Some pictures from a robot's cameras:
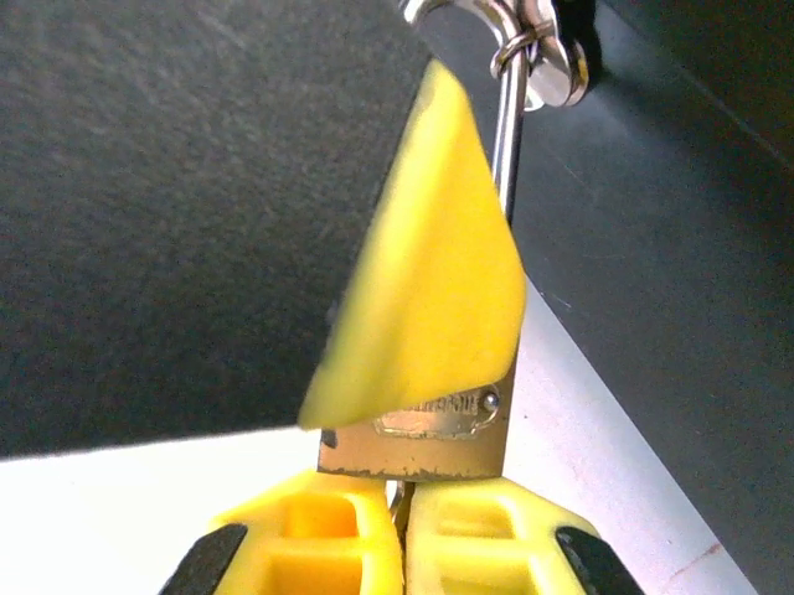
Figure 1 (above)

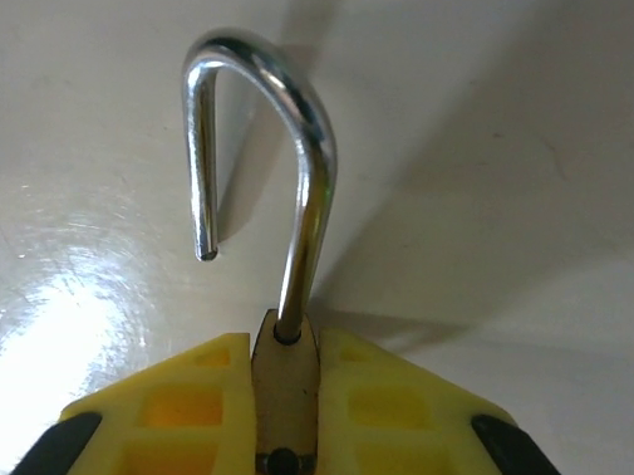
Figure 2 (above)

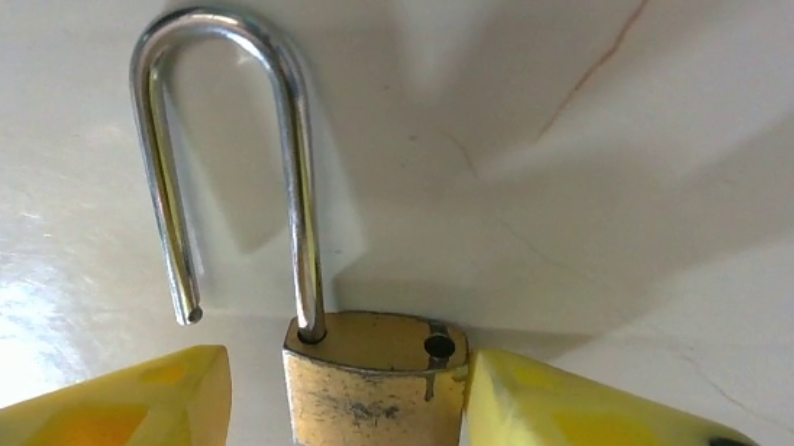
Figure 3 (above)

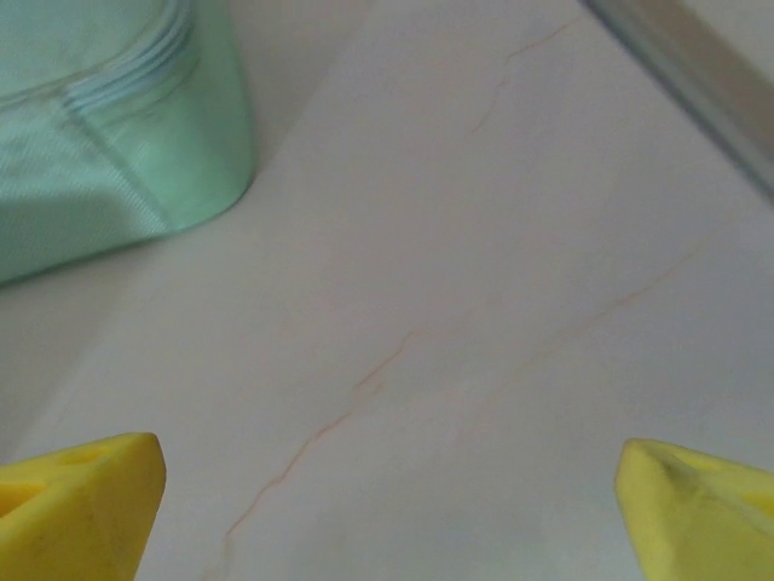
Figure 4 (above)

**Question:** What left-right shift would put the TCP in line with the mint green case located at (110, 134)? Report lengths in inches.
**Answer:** Left: 4.2 inches.

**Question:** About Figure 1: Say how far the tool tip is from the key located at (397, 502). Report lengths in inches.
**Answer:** 0.9 inches.

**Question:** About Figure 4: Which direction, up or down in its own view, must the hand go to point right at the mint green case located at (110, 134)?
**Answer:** Up.

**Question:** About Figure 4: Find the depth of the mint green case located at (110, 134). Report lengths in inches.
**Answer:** 7.0 inches.

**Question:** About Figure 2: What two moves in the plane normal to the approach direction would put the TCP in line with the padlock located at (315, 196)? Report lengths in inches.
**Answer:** Right: 0.1 inches / up: 1.6 inches.

